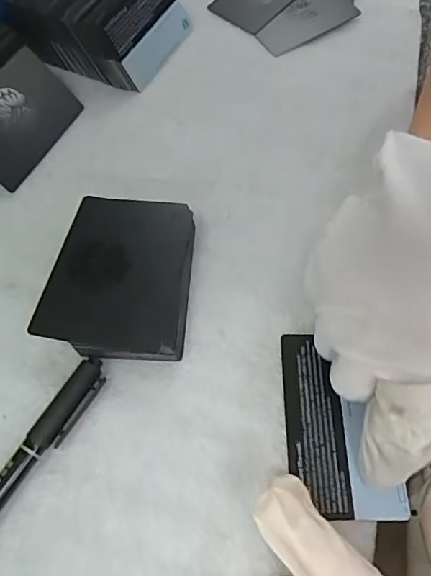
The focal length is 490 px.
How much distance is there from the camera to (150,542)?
0.223m

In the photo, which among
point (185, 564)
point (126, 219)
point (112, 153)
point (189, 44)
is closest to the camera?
point (185, 564)

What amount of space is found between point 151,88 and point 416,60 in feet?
0.676

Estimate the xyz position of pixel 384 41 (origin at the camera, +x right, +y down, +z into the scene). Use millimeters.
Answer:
(135, -197, 372)

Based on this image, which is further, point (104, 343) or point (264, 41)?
point (264, 41)

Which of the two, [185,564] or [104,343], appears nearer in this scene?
[185,564]

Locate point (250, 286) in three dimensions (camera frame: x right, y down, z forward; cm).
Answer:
(2.0, -0.2, 27.8)

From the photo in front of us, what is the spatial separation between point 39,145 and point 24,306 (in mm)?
114

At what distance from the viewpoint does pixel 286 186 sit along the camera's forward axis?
311mm

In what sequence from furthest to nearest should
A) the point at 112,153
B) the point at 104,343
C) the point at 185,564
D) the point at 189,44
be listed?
the point at 189,44 > the point at 112,153 > the point at 104,343 > the point at 185,564

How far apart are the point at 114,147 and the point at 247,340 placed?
16.1cm

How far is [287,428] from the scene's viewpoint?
24.6 cm

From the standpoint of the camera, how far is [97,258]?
0.862 feet

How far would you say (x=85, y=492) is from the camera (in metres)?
0.230

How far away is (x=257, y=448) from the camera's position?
241 mm

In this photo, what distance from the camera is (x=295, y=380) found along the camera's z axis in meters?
0.255

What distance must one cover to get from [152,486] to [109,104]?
0.252 metres

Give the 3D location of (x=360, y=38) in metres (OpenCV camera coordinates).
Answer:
(0.117, -0.200, 0.374)

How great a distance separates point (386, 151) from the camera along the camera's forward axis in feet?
0.753

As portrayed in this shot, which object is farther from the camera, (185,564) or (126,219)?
(126,219)

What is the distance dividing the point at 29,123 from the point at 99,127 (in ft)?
0.148

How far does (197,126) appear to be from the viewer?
0.336 m

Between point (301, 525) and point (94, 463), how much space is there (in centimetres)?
10.0
